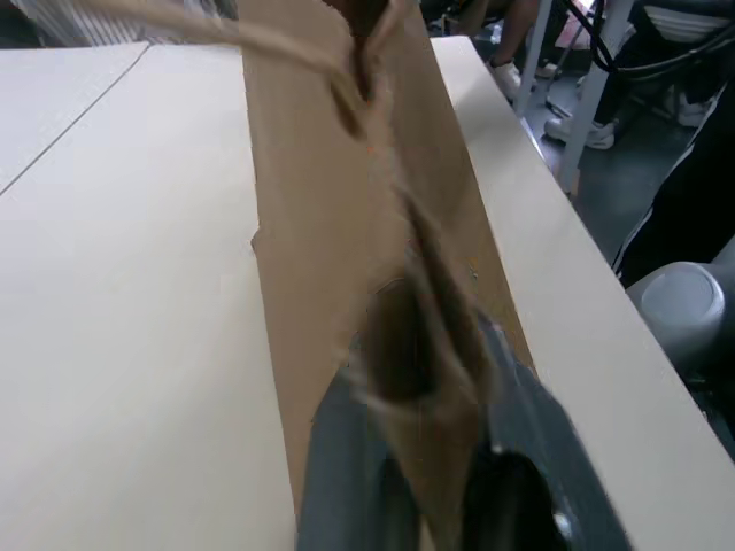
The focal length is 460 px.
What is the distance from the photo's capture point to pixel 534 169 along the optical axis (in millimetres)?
335

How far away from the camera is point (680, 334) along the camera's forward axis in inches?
14.11

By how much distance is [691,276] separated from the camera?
368 millimetres

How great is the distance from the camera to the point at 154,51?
521mm

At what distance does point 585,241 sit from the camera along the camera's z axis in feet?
0.896

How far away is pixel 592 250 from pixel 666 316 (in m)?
0.164

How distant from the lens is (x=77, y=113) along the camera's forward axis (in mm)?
403

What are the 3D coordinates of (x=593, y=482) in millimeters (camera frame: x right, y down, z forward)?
(32, 28, 61)

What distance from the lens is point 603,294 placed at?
0.242 m

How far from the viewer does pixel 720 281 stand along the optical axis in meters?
0.354

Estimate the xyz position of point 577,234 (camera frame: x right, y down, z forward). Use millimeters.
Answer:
(134, -28, 279)

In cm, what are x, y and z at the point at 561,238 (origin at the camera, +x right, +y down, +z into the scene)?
(12.3, -2.6, 27.7)

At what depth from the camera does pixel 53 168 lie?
335mm
